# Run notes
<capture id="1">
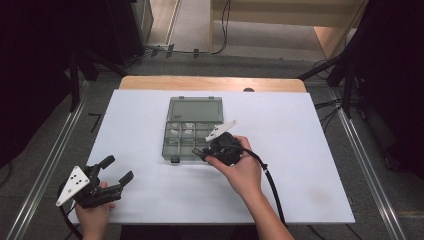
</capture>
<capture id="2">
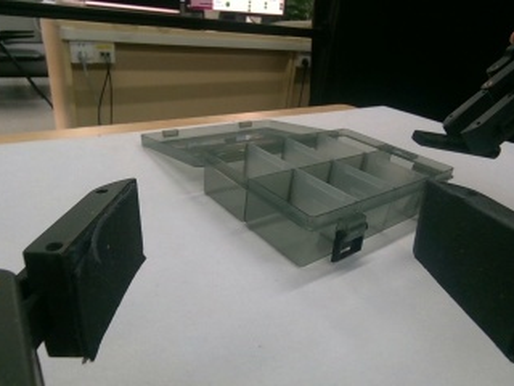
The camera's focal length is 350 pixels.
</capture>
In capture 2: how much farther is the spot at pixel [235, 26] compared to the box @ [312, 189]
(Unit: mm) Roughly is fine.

Roughly 873 mm

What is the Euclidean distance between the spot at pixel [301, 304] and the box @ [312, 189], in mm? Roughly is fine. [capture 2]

Roughly 99 mm

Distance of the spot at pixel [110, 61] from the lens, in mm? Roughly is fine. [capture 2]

Roughly 1442 mm

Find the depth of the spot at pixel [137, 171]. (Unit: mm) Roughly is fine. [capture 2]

Roughly 349 mm

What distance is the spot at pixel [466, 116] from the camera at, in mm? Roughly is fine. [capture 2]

Roughly 263 mm

